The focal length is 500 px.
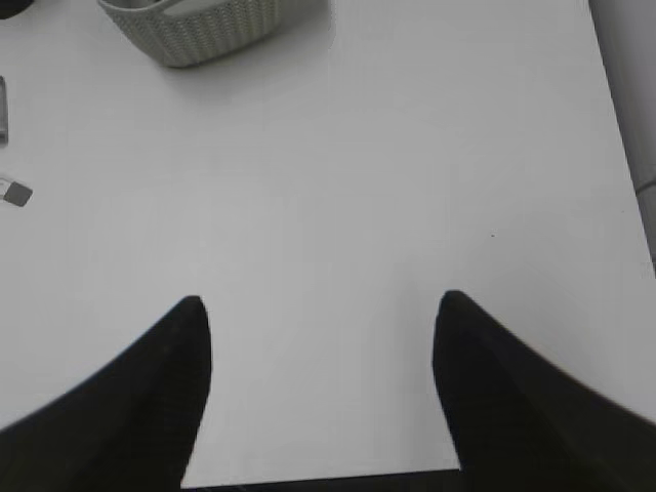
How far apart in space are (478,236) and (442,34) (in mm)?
174

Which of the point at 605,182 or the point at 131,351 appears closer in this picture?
the point at 131,351

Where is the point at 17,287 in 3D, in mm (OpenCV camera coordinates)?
(-228, 44, 371)

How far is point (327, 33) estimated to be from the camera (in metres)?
0.423

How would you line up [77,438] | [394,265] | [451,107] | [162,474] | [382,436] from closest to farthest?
[77,438], [162,474], [382,436], [394,265], [451,107]

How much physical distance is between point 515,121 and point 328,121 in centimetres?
14.7

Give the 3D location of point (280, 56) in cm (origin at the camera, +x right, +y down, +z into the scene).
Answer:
(-4.2, -14.1, 41.8)

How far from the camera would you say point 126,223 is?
0.382 m

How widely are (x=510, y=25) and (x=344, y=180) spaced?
0.193 m

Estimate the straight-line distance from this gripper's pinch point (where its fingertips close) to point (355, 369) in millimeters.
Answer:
240

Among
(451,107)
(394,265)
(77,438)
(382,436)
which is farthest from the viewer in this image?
(451,107)

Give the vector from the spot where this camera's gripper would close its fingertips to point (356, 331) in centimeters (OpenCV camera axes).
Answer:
(1.9, 4.9, 23.5)

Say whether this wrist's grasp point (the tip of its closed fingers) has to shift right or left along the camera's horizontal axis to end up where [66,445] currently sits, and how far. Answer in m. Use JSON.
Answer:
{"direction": "left", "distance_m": 0.032}

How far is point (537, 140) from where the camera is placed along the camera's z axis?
0.393 m

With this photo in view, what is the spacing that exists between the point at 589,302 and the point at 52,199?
15.95 inches

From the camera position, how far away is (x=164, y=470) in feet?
0.297

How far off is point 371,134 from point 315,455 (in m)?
0.237

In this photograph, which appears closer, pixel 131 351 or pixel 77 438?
pixel 77 438

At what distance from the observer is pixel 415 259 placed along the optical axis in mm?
370

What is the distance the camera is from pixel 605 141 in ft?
1.284

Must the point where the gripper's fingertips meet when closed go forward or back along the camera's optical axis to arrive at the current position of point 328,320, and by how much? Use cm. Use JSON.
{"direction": "forward", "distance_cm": 23.8}

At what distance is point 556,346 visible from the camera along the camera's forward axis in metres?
0.351

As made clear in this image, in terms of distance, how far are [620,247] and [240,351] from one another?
284 mm

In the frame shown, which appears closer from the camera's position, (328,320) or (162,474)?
(162,474)

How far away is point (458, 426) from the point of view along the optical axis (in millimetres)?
107

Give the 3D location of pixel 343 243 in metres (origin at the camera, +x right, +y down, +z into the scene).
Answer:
(0.010, 0.012, 0.374)

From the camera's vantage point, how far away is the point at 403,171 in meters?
0.389
